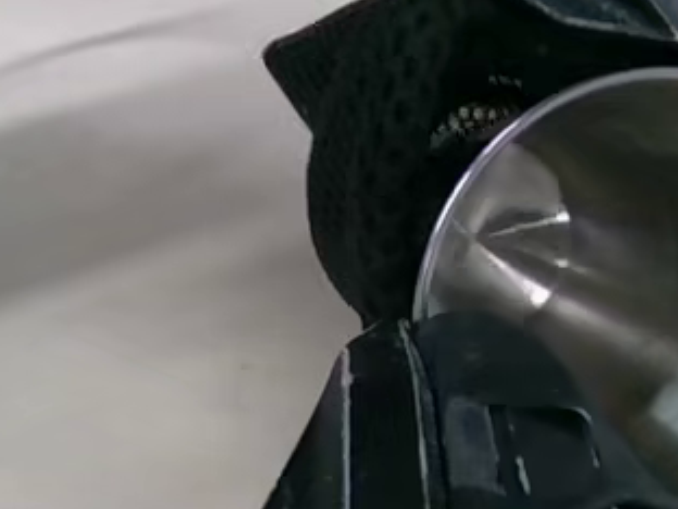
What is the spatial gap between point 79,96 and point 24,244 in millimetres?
53

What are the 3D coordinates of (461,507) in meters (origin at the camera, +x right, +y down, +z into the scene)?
(0.009, 0.019, 0.062)

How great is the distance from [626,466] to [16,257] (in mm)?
156

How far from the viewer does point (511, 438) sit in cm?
6.7

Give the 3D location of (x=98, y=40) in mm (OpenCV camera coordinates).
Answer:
(-67, -60, 243)

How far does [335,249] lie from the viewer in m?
0.112

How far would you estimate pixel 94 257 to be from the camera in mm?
188

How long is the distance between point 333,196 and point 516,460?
0.168 feet

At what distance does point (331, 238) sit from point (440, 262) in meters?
0.018

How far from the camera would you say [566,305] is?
140mm

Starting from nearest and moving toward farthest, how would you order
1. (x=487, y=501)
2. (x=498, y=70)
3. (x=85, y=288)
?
(x=487, y=501) → (x=498, y=70) → (x=85, y=288)

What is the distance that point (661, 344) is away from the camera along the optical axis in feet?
0.420

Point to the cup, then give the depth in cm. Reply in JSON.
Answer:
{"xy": [666, 292], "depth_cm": 12.7}

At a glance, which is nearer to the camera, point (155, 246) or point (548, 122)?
point (548, 122)

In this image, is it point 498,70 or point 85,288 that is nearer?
point 498,70

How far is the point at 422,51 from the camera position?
0.305 ft

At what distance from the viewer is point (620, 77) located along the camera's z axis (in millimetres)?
91

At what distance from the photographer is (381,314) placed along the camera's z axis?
105mm
